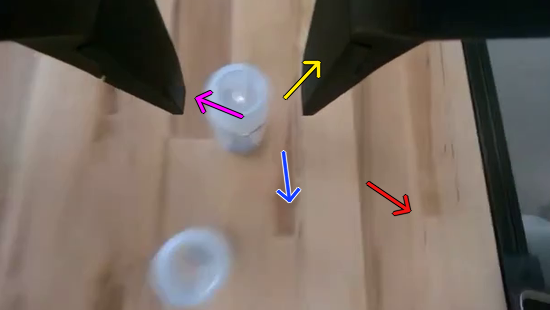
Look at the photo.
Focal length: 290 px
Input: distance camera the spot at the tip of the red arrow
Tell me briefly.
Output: 8.0 inches from the camera.
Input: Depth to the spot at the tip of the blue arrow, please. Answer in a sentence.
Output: That's 7.7 inches.
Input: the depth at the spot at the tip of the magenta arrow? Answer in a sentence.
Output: The depth is 8.0 inches.
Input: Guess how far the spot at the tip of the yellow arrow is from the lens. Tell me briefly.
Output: Roughly 3.2 inches from the viewpoint.
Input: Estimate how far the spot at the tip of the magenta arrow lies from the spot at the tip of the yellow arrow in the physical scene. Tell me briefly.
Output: Roughly 5.5 inches in a straight line.
